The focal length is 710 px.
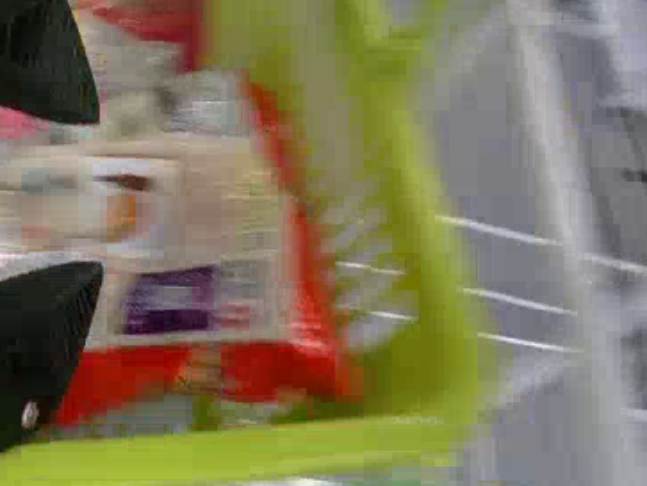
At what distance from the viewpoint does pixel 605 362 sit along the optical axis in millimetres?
191

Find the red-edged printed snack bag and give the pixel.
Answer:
(177, 212)

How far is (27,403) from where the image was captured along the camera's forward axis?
0.150 m

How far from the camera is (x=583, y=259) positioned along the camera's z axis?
0.686 feet

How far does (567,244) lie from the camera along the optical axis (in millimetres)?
212
